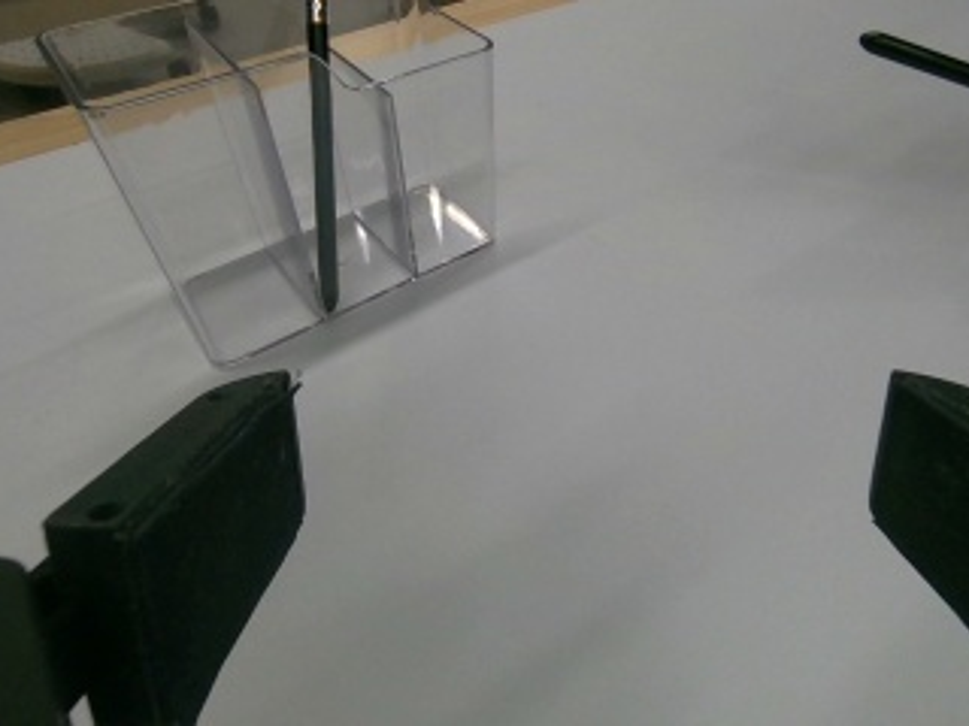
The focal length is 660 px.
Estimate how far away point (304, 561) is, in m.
0.189
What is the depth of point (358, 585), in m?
0.184
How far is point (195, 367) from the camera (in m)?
0.239
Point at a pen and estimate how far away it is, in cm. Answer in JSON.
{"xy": [319, 95], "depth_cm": 19.6}
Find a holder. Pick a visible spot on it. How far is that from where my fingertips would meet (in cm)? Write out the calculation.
Where the fingertips would meet: pixel (579, 400), depth: about 11.2 cm
Holder: pixel (155, 107), depth: about 17.1 cm
Ahead = object depth - fingertip depth = 17.1 - 11.2 = 5.9 cm
Right of the fingertips: about -10.5 cm
Down from the fingertips: about -7.3 cm
Total distance = sqrt(ahead^2 + right^2 + down^2) = sqrt(5.9^2 + (-10.5)^2 + (-7.3)^2) = 14.1 cm
